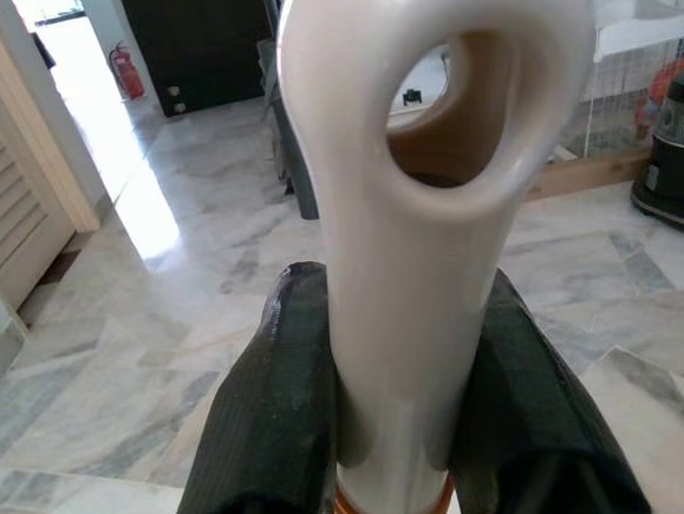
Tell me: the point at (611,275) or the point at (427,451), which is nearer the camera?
The point at (427,451)
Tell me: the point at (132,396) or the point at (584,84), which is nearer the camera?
The point at (584,84)
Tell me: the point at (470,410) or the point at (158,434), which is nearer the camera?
The point at (470,410)
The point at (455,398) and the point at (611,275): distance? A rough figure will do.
1324 millimeters
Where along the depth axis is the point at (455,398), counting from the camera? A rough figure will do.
68 millimeters
